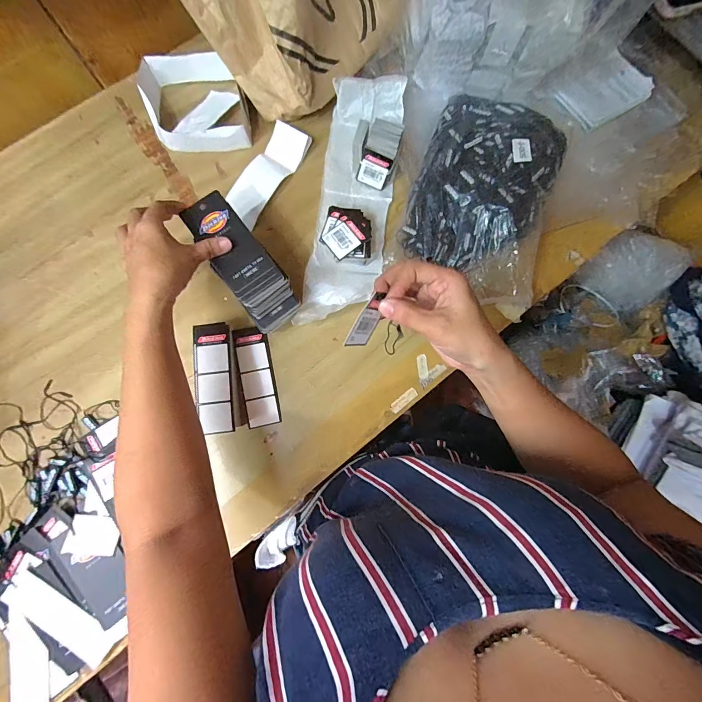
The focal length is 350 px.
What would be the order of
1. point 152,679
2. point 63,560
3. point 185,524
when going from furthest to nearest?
point 63,560
point 185,524
point 152,679

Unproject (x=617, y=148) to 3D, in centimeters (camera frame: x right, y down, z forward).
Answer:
(35.9, -27.3, 47.7)

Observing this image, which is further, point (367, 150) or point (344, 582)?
point (367, 150)

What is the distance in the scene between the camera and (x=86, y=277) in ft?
1.472

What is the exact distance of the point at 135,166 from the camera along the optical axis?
0.483 meters

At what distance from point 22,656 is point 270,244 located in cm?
52.0

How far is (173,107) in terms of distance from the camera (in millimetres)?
504

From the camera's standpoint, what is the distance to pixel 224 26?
38.6cm

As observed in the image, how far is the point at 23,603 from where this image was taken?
36.2 cm

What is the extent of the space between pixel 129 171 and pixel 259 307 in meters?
0.302

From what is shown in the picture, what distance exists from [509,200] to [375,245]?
0.547ft

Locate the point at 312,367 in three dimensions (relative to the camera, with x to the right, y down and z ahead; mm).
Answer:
(-47, 20, 431)

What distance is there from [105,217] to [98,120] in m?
0.152

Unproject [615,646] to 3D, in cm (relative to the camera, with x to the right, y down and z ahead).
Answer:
(11.8, 13.2, 15.8)

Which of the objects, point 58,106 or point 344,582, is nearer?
point 344,582

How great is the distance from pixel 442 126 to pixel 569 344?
0.490 m

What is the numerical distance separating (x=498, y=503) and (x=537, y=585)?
0.164 feet

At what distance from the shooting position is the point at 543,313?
2.498ft

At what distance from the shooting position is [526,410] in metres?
0.304

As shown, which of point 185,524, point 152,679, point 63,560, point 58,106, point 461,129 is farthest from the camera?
point 58,106

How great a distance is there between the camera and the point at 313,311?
429mm

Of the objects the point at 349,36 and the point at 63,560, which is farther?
the point at 349,36

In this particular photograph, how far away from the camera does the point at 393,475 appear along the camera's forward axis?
33.1 cm
